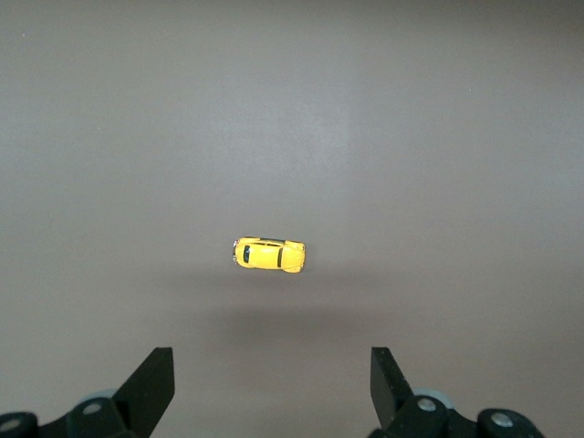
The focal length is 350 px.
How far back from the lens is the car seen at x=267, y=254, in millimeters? About 518 mm.
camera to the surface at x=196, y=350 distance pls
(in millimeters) About 563 mm.
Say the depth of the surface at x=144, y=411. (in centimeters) About 12.5 cm.
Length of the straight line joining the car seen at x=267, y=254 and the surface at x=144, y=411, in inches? About 15.5 in.
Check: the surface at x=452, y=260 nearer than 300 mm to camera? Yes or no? No.
